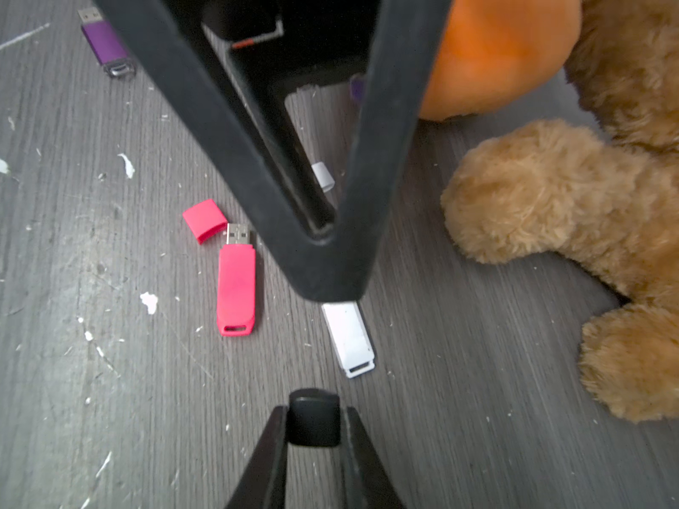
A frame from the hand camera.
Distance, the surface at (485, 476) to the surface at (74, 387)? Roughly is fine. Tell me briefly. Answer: It comes to 201 millimetres.
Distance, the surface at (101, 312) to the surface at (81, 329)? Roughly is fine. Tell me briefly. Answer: It comes to 10 millimetres.
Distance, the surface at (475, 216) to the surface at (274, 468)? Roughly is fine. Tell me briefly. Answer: It comes to 120 millimetres.
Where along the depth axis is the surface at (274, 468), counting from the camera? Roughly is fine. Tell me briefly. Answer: 71 millimetres or so.
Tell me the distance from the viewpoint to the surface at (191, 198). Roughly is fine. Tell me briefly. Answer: It's roughly 157 millimetres from the lens.
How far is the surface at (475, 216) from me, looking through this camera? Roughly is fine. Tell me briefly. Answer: 134 millimetres, roughly.
